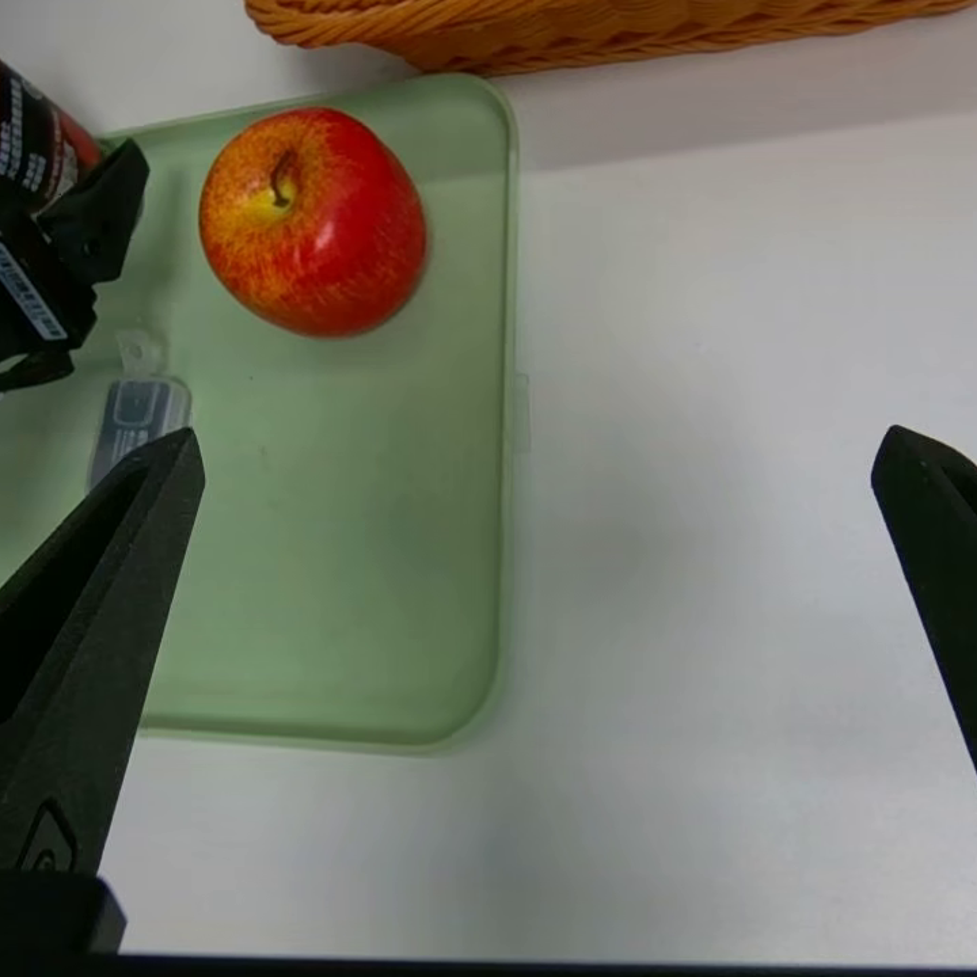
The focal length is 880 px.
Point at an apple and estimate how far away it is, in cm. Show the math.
Pixel: (310, 205)
Endpoints: (231, 142), (398, 309)
Span in the image = sqrt((398 - 231)^2 + (309 - 142)^2) = 236 px
Real span ≈ 8.3 cm
Distance = focal length * real span / span in the image = 880 * 8.3 / 236 = 30.9 cm
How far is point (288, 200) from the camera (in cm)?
30.5
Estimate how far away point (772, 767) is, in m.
0.284
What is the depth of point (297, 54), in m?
0.402
